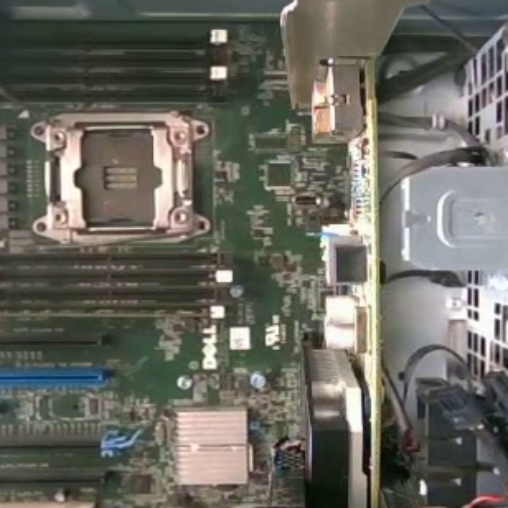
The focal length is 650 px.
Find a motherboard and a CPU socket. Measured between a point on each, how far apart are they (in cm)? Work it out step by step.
Motherboard: pixel (104, 200), depth ≈ 37.7 cm
CPU socket: pixel (119, 169), depth ≈ 37.7 cm
Gap across the image ≈ 2.0 cm
Depth gap = 37.7 - 37.7 = 0.0 cm
Total distance = √(gap across the image² + depth gap²) = √(2.0² + 0.0²) = 2.0 cm
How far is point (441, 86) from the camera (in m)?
0.402
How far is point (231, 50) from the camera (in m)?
0.371
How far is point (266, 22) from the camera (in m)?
0.379
